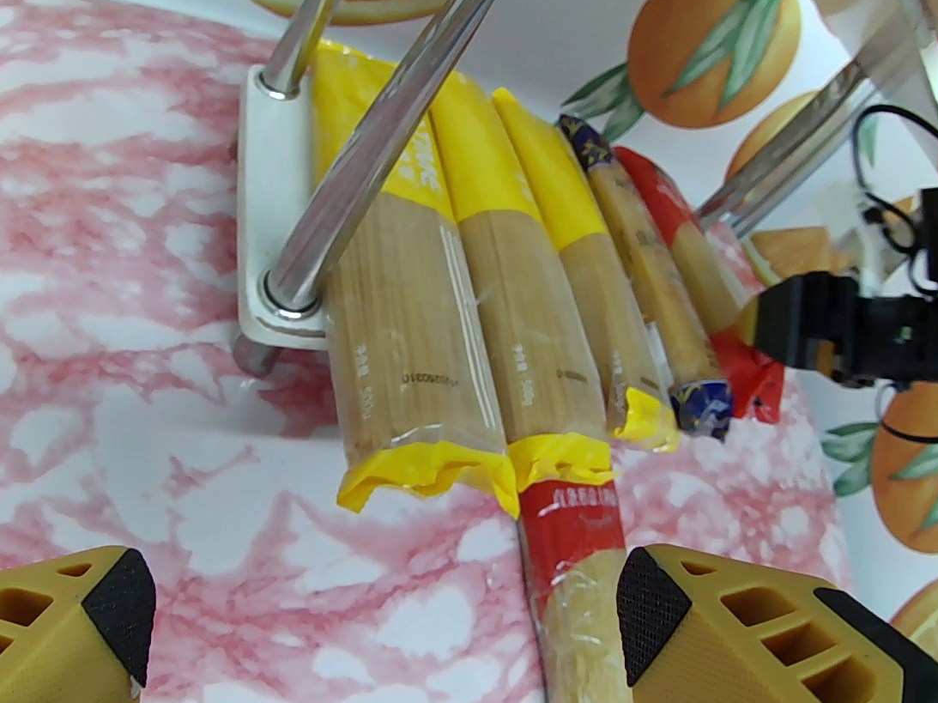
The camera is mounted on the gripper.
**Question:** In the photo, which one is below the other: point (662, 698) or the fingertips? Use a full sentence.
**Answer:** Point (662, 698) appears below the fingertips in the photo.

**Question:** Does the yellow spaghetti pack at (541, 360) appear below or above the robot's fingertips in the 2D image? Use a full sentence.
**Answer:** In the 2D image, the yellow spaghetti pack at (541, 360) is above the robot's fingertips.

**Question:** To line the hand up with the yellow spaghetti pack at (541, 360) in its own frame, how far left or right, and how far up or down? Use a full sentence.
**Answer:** It's 0.088 meters to the right and 0.065 meters down in the gripper's frame.

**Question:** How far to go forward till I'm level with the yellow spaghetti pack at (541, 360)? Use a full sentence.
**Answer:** The approach depth from the fingertips to the yellow spaghetti pack at (541, 360) is about 0.162 meters.

